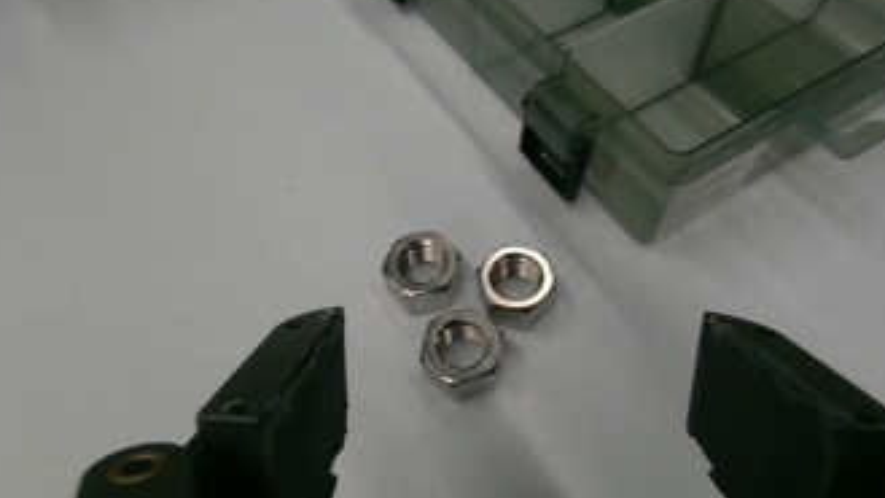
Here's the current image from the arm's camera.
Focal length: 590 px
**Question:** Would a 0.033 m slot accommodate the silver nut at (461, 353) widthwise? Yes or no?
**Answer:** Yes

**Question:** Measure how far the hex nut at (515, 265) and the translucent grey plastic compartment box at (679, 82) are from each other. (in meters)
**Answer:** 0.098 m

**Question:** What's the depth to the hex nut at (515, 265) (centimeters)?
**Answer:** 17.3 cm

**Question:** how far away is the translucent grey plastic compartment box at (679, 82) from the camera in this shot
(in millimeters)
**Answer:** 208 mm

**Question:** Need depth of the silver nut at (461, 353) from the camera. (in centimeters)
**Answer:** 16.7 cm

